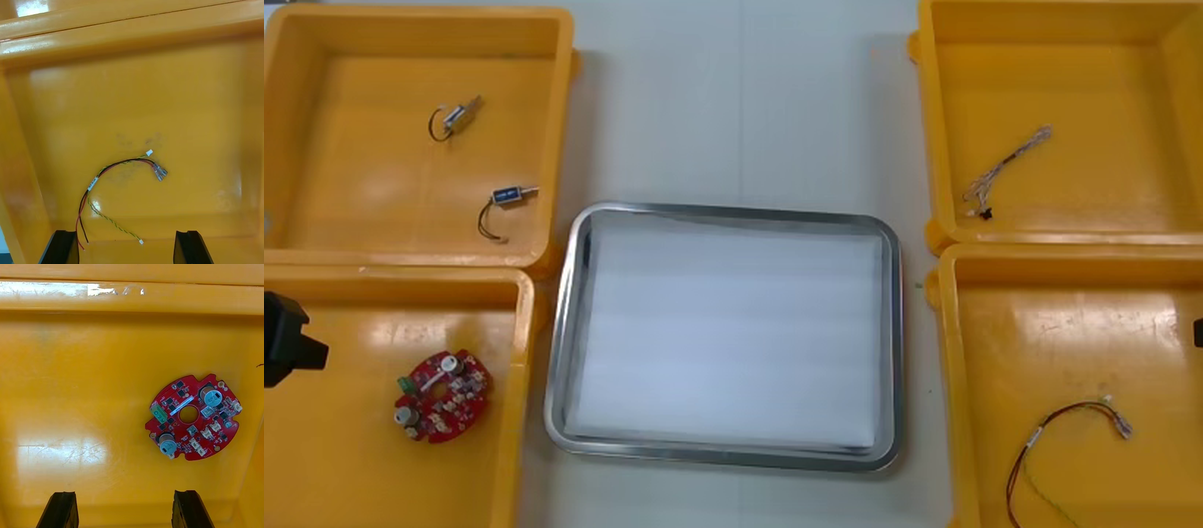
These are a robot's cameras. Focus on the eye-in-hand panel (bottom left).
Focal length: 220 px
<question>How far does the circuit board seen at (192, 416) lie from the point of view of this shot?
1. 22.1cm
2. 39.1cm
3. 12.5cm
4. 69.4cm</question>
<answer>1. 22.1cm</answer>
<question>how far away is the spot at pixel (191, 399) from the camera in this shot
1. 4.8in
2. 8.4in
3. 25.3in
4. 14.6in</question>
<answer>2. 8.4in</answer>
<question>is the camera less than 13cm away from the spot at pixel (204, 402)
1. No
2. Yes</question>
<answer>1. No</answer>
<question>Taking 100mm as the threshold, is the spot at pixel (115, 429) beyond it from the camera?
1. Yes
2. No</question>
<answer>1. Yes</answer>
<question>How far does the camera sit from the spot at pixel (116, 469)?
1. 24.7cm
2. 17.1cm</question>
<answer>1. 24.7cm</answer>
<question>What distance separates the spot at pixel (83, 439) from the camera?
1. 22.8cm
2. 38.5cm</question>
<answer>1. 22.8cm</answer>
